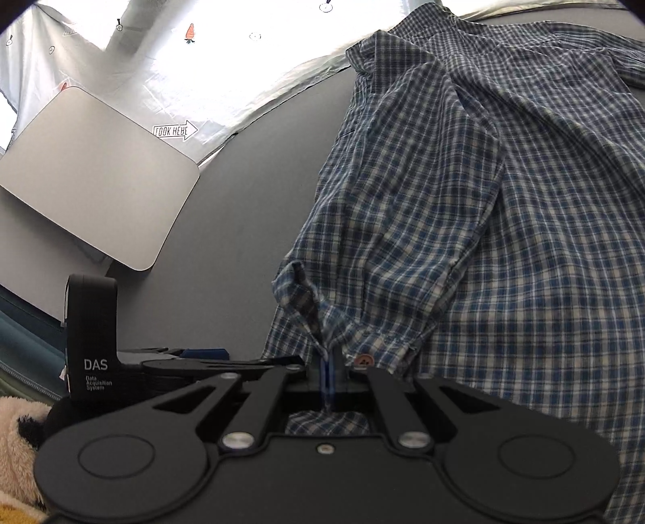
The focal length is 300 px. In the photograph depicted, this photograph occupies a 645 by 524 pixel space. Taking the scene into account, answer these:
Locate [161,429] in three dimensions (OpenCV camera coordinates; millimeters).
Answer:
(-38, 34, 54)

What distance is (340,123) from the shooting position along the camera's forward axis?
428mm

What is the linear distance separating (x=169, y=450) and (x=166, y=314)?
0.516 meters

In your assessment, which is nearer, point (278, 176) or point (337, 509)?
point (337, 509)

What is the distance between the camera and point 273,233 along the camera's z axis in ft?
1.255

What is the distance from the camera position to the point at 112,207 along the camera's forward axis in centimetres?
61.9

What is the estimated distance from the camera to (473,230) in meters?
0.212

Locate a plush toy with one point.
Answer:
(16,443)

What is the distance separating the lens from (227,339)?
333mm

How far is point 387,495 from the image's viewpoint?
0.041 m

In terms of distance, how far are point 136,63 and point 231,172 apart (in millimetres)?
513

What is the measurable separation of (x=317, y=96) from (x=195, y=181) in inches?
18.58

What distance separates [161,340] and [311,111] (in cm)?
51.4

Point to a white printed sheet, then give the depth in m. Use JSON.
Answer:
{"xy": [226, 61], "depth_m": 0.590}

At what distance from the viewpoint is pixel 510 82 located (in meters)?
0.255

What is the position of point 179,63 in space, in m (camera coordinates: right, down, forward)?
(-0.410, -0.597, 0.585)

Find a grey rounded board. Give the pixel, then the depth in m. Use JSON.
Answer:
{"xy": [93, 173], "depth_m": 0.580}

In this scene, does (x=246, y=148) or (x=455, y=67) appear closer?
(x=455, y=67)

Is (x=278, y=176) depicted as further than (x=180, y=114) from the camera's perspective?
No

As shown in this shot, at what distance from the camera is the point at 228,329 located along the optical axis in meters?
0.343
